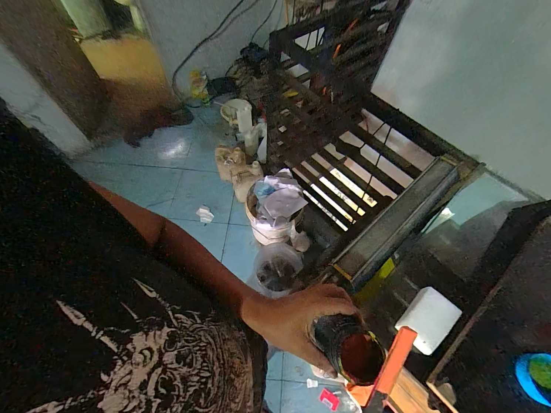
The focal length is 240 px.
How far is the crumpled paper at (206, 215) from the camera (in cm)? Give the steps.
Edge pixels: (199, 207), (210, 223)
Real span ≈ 12.7 cm
Span in pixels = sqrt((210 - 199)^2 + (223 - 207)^2) = 19 px
Distance = focal length * real span / span in pixels = 240 * 12.7 / 19 = 160.4 cm
